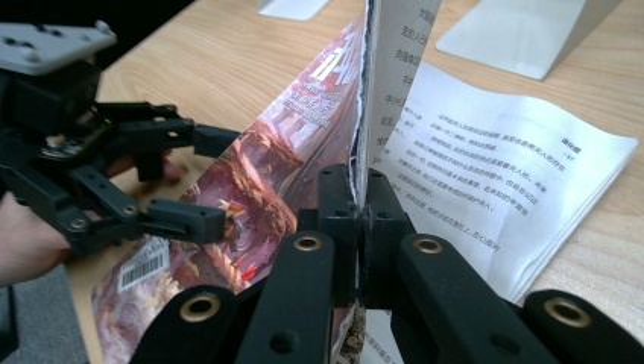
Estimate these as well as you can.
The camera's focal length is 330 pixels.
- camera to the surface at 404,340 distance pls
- 7.7 centimeters
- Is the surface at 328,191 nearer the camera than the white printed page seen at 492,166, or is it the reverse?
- the surface at 328,191
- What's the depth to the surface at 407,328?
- 7.6 centimeters
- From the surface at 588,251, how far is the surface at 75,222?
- 23.5 centimeters
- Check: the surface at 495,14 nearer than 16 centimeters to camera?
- no
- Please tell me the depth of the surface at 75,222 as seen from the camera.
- 15.8 centimeters
